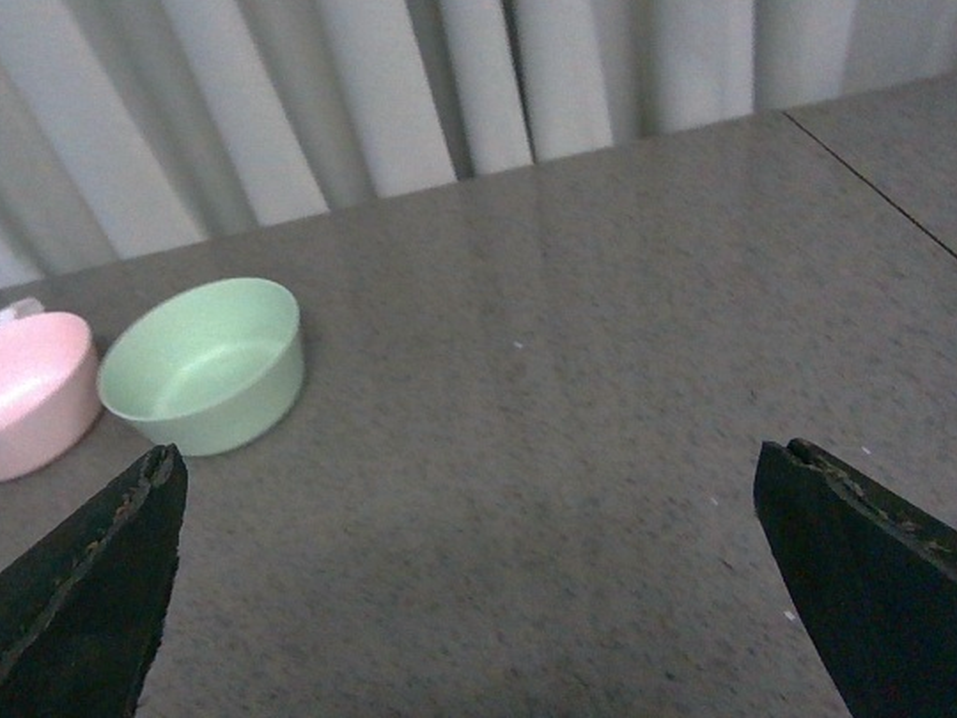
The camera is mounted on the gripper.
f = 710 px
In which lateral direction, left or right, does the green bowl at (201, 366) sit relative to the gripper? Left, judging by the image.
How far forward until the jaws are level with the green bowl at (201, 366) (cm)? Approximately 30.7 cm.
